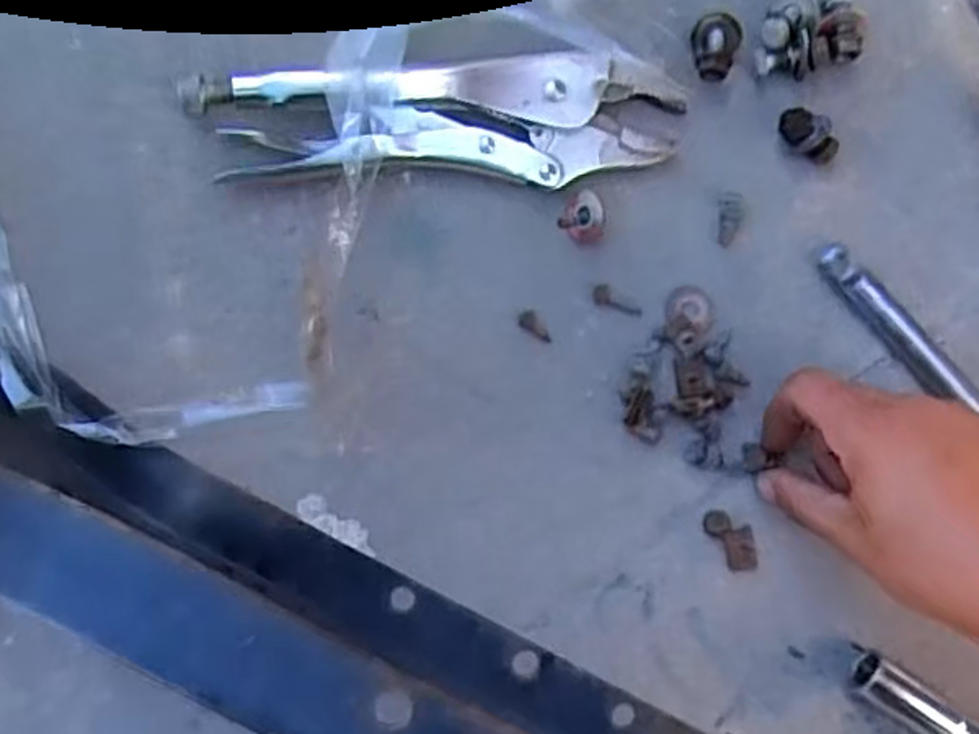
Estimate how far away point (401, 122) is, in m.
0.424
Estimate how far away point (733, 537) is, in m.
0.456
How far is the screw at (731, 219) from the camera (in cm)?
46.3
